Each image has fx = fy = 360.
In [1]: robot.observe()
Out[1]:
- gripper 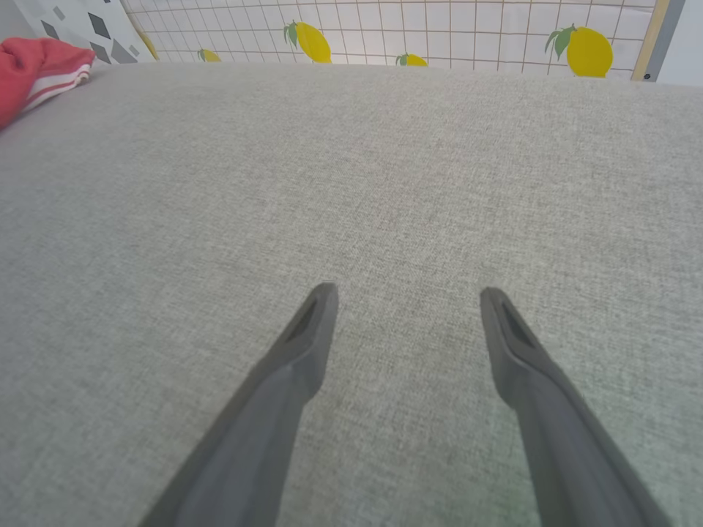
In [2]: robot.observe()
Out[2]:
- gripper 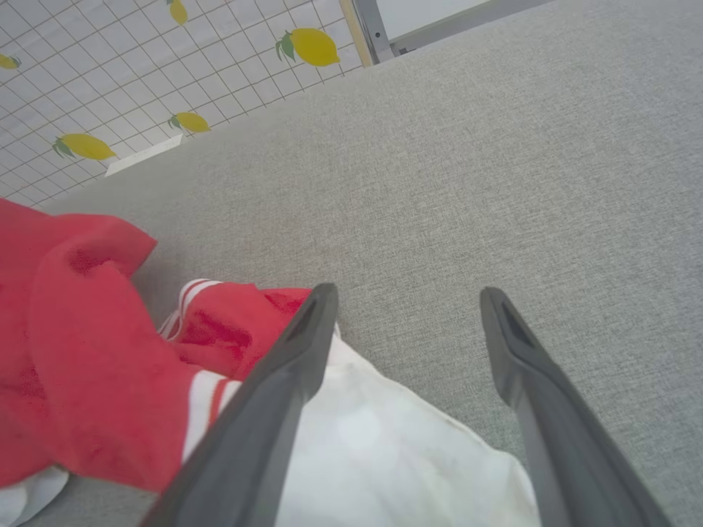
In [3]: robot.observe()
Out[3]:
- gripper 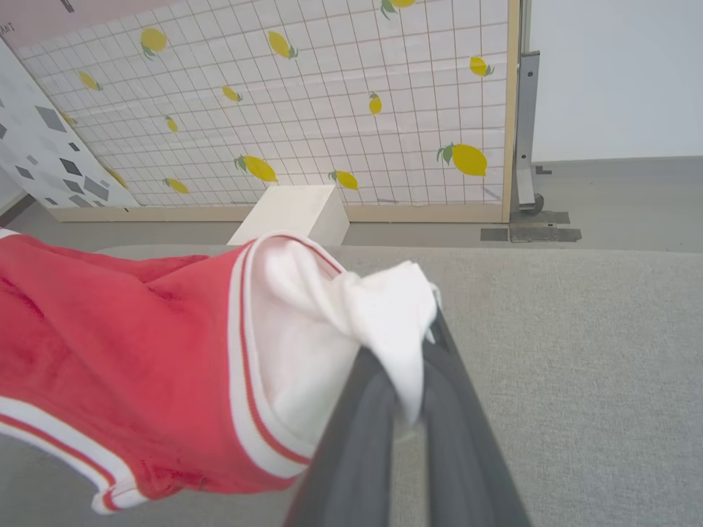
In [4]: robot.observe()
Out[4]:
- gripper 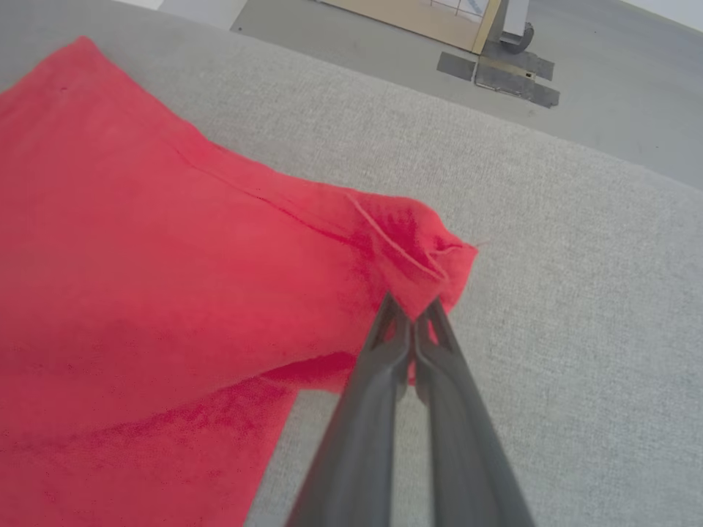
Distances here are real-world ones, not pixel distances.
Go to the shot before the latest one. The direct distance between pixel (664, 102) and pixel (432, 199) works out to 24 in.
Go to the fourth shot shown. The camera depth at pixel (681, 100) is 26 in.
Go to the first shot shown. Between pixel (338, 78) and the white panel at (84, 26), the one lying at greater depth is the white panel at (84, 26).
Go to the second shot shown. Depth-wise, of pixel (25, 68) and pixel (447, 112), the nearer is pixel (447, 112).
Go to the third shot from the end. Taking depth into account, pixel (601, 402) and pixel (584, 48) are 10 in apart.
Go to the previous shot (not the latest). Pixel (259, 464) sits 5 in from the camera.
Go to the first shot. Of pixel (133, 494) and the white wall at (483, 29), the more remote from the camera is the white wall at (483, 29).
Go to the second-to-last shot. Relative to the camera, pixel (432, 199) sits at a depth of 38 in.
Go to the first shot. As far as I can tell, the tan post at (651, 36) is 21 in from the camera.
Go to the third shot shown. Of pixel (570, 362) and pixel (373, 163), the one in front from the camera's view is pixel (570, 362).
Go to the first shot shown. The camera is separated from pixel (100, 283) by 7 in.
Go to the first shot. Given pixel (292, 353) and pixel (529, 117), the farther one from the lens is pixel (529, 117).
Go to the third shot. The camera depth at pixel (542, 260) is 16 in.
